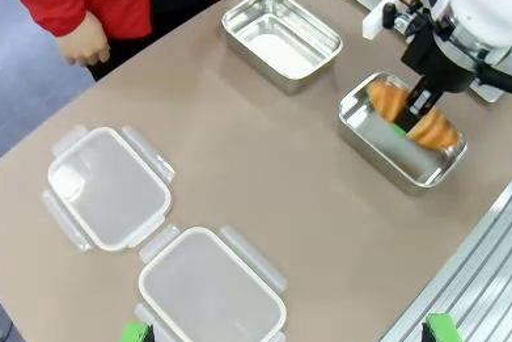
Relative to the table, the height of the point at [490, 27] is 30.8 centimeters.
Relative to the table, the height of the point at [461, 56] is 25.4 centimeters.
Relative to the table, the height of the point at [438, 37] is 25.9 centimeters.
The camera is 63.2 centimeters above the table.
